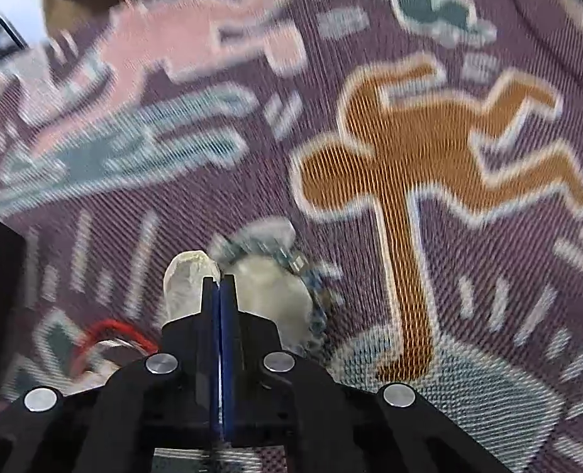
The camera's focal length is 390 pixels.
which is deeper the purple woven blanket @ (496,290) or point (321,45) Point (321,45).
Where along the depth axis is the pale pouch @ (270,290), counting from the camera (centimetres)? 16.3 cm.
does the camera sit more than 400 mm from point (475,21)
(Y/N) N.
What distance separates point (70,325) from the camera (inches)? 7.5 in.
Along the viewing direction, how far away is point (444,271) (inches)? 6.9 in.
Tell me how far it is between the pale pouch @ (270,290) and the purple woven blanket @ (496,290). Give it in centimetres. 10.7 cm.
